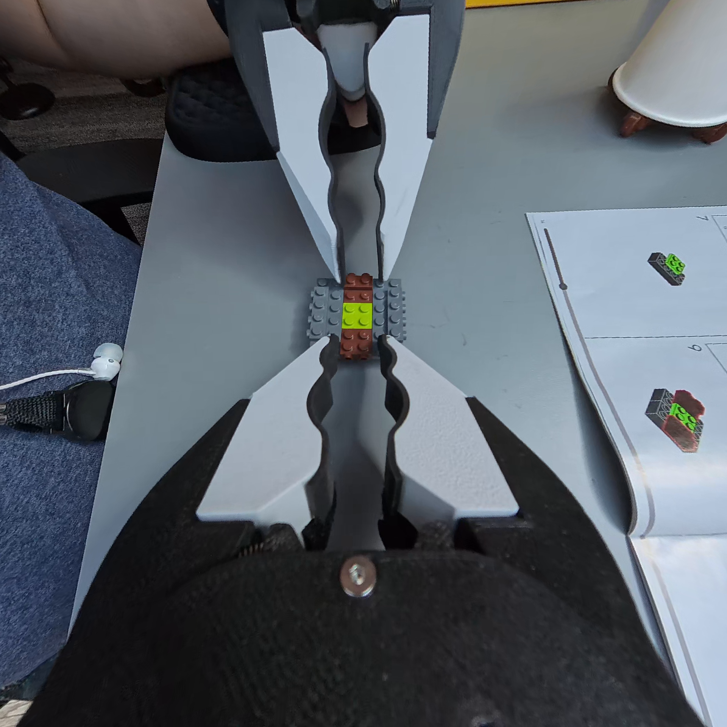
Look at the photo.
foreground pick, the spot at pixel (643, 474) vs the spot at pixel (192, 470): The spot at pixel (192, 470).
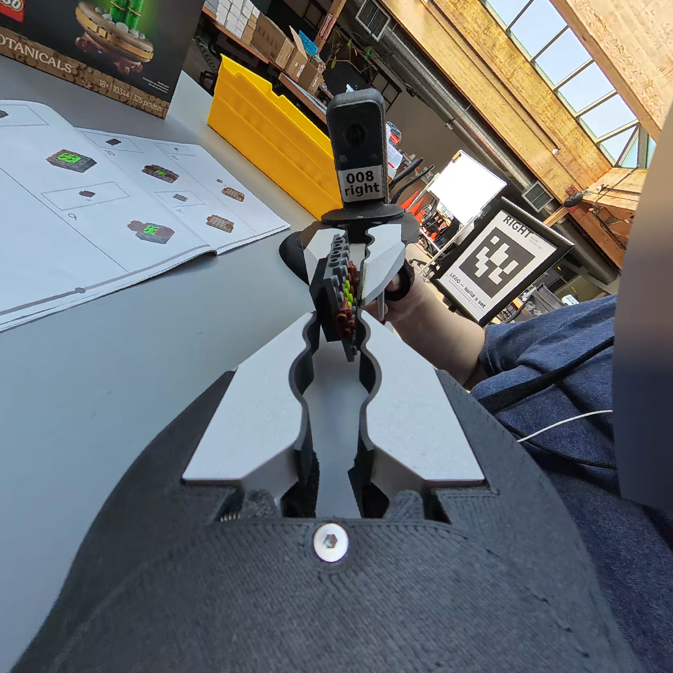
foreground pick, the spot at pixel (28, 594) vs the spot at pixel (657, 622): The spot at pixel (28, 594).
